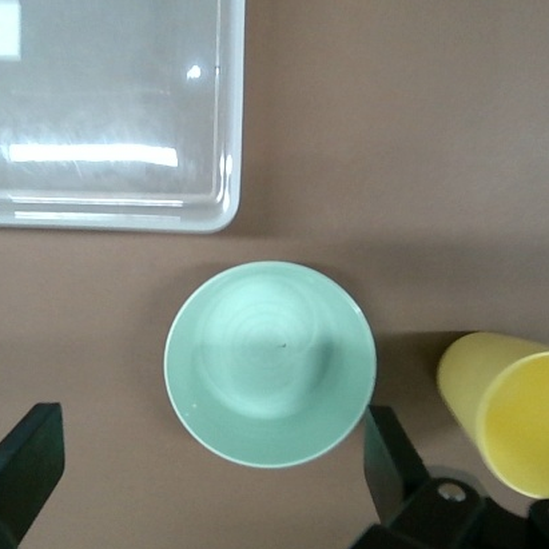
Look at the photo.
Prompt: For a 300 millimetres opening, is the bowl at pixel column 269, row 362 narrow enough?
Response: yes

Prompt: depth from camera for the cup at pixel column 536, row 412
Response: 30.3 centimetres

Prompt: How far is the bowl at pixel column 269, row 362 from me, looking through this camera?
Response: 33.1 centimetres

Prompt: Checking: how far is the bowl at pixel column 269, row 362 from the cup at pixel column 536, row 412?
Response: 16.1 centimetres

